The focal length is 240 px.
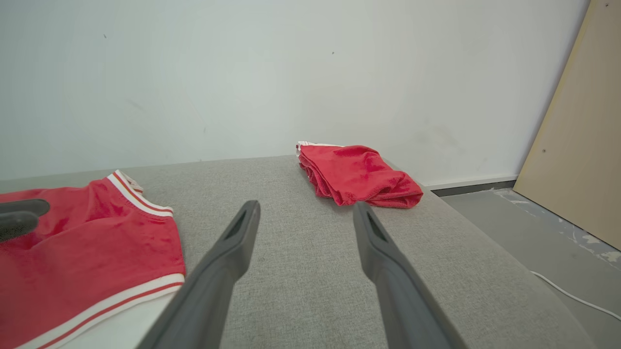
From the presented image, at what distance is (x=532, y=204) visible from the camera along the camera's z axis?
0.97 meters

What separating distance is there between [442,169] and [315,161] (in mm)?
833

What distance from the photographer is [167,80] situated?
1.965 feet

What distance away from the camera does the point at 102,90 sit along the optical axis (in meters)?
0.57

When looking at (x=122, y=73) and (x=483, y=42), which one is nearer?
(x=122, y=73)

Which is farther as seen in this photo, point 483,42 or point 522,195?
point 522,195

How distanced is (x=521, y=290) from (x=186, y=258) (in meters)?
0.34

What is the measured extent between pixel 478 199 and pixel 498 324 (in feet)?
3.37

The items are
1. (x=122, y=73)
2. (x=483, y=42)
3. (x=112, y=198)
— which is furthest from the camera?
(x=483, y=42)

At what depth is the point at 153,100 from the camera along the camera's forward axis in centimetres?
61.3

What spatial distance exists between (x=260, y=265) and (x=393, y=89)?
711 mm

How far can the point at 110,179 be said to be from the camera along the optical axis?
280 mm

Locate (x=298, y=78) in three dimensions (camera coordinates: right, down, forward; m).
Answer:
(-0.031, -0.273, 0.674)

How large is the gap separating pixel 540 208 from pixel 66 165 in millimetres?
1668

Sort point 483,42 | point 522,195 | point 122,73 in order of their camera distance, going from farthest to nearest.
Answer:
point 522,195 > point 483,42 > point 122,73

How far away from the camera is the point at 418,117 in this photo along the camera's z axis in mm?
826

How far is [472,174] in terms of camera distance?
1032mm

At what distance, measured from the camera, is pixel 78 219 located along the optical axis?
240 millimetres

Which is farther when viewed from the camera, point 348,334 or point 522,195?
point 522,195

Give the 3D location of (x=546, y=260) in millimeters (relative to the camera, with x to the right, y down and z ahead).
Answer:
(747, 271, 715)

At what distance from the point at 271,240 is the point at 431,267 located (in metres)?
0.17

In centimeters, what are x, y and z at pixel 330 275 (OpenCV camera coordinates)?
(2.0, 9.7, 23.0)

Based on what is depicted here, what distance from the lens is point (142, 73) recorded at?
57.9 cm
